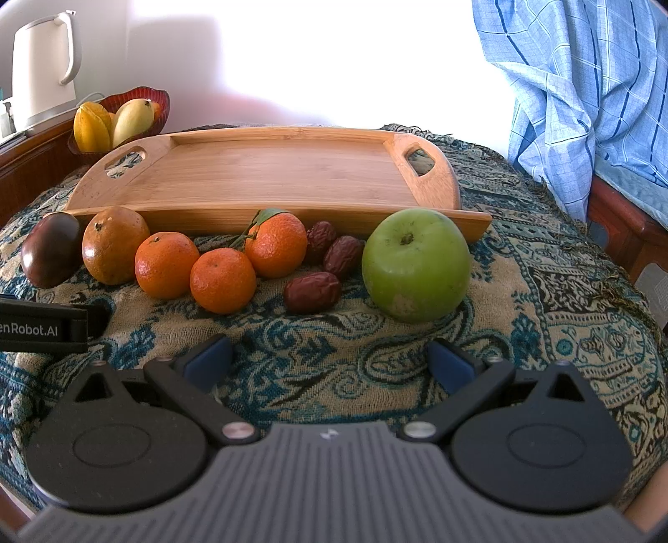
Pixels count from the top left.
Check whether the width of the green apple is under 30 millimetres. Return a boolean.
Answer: False
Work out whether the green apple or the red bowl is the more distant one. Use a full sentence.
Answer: Comparing how far the green apple and the red bowl are from the camera, the farther is the red bowl.
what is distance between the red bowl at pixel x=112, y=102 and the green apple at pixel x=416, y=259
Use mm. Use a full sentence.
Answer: Measured in 3D, the distance from the red bowl at pixel x=112, y=102 to the green apple at pixel x=416, y=259 is 700 millimetres.
